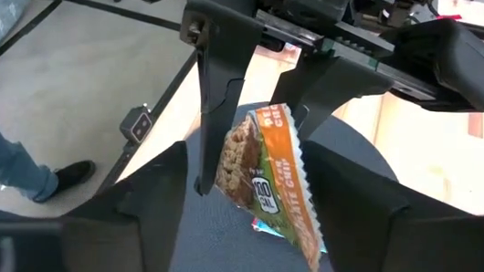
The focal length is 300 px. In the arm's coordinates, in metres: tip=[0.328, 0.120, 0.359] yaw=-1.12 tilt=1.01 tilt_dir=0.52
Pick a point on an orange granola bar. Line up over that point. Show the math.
Orange granola bar: pixel (271, 171)
Going straight down, the gripper lands at: (251, 155)
Offset right in the picture: about 0.005 m
Offset up in the picture: about -0.017 m
Picture right, in the arm's axes = (cos(yaw), sin(yaw)) = (cos(-1.12), sin(-1.12)) = (0.436, -0.900)
Picture up, in the arm's axes = (-sin(yaw), cos(yaw)) = (0.900, 0.436)
Move = offset right * picture right + offset up * picture up = 0.005 * (0.436, -0.900) + (-0.017) * (0.900, 0.436) = (-0.013, -0.012) m
New position = tip + move = (0.328, 0.120) + (-0.013, -0.012) = (0.315, 0.108) m
Distance to move = sqrt((-0.013)^2 + (-0.012)^2) = 0.018 m
Lined up before the move (within 0.02 m)? 0.018 < 0.02, so yes
